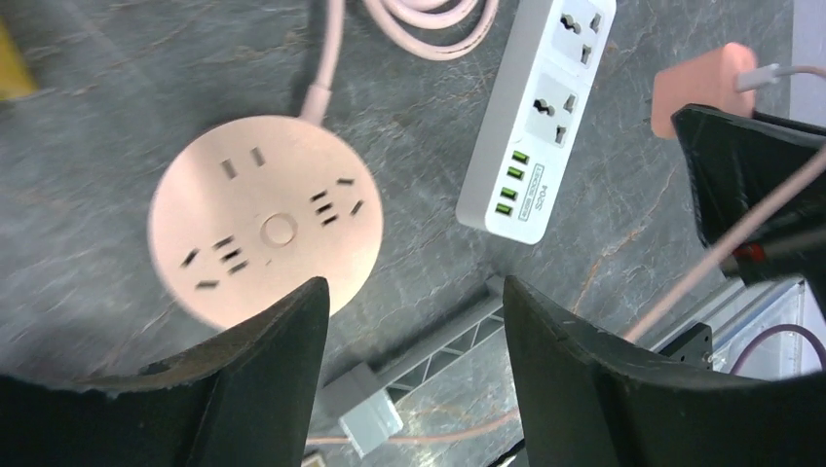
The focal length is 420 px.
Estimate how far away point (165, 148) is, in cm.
18.6
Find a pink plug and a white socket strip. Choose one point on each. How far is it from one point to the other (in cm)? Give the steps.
Pink plug: at (697, 82), depth ~ 22.9 cm
White socket strip: at (557, 39), depth ~ 23.5 cm
Difference in the image plane ~ 8.0 cm
Depth difference = 23.5 - 22.9 = 0.6 cm
Total distance = sqrt(difference in the image plane**2 + depth difference**2) = sqrt(8.0**2 + 0.6**2) = 8.0 cm
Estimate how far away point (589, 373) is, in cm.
7.3
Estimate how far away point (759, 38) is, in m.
0.378
